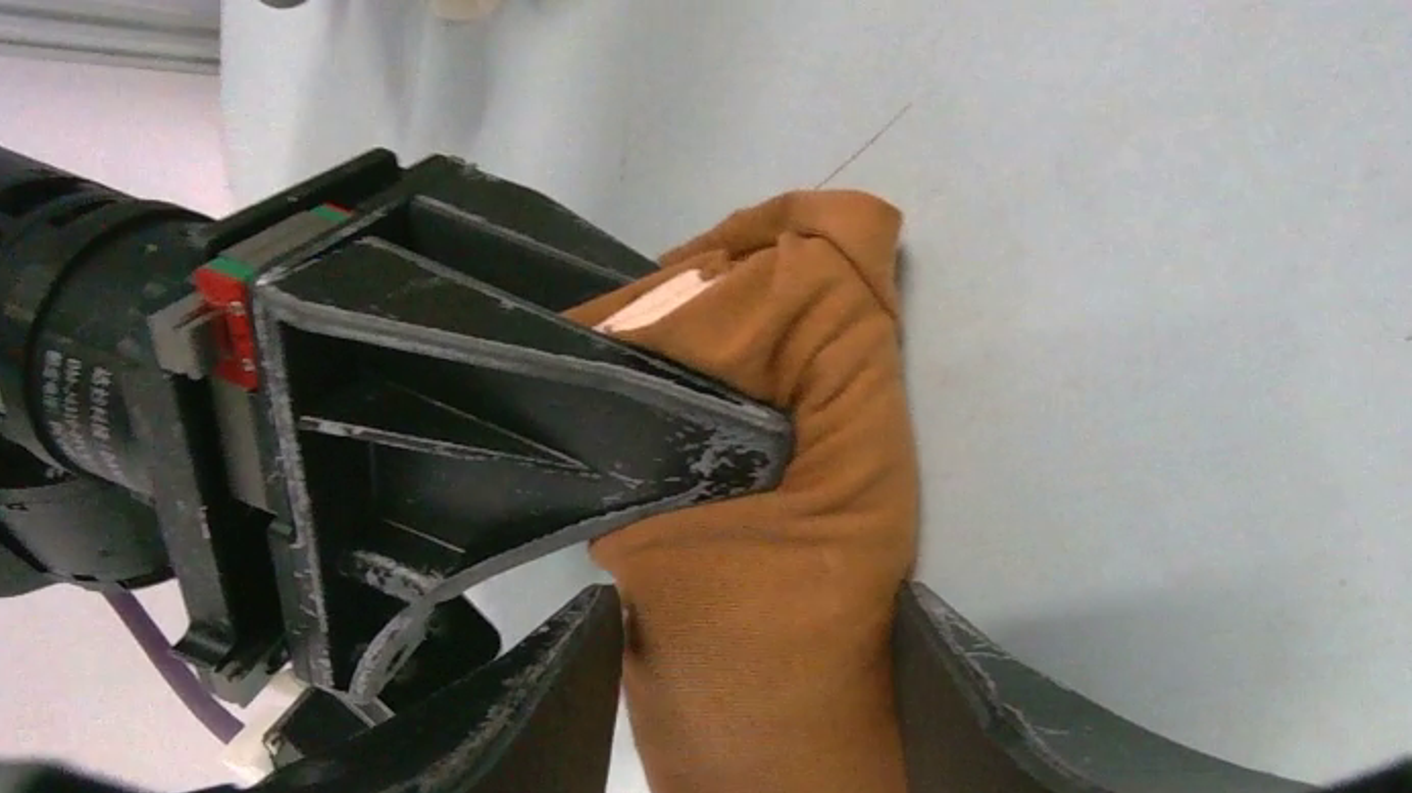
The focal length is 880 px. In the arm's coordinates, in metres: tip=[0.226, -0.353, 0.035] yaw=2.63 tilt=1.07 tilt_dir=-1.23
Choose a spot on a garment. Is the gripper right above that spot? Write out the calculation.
Garment: pixel (762, 575)
Going straight down, the gripper lands at: (756, 602)
Gap right in the image ≈ 0.007 m
Gap up in the image ≈ 0.008 m
Image right, in the arm's axes = (cos(yaw), sin(yaw)) = (cos(2.63), sin(2.63)) = (-0.872, 0.490)
Image up, in the arm's axes = (-sin(yaw), cos(yaw)) = (-0.490, -0.872)
Move = gap right * image right + gap up * image up = 0.007 * (-0.872, 0.490) + 0.008 * (-0.490, -0.872) = (-0.010, -0.004) m
Target = tip + move = (0.226, -0.353) + (-0.010, -0.004) = (0.216, -0.357) m
Distance to move = sqrt((-0.010)^2 + (-0.004)^2) = 0.011 m
Lined up (within 0.02 m)? 0.011 < 0.02, so yes
